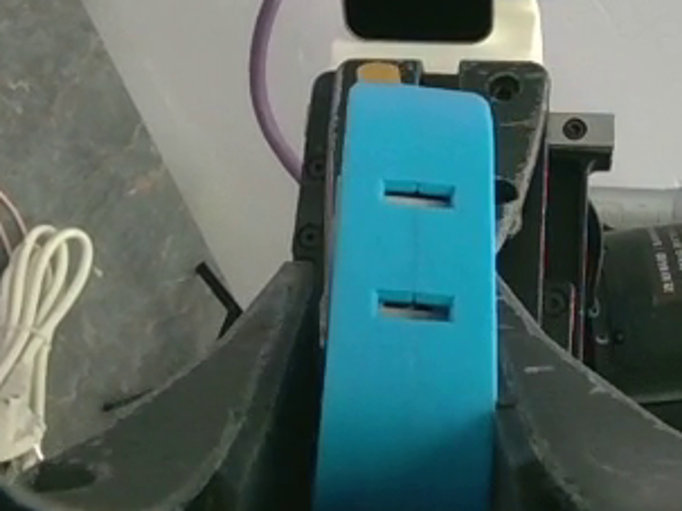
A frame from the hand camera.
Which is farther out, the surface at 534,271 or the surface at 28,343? surface at 28,343
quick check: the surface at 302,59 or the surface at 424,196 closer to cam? surface at 424,196
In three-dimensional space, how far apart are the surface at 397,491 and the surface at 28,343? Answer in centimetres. 52.3
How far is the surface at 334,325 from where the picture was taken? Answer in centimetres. 10.0
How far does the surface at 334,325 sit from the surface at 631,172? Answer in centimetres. 68.9
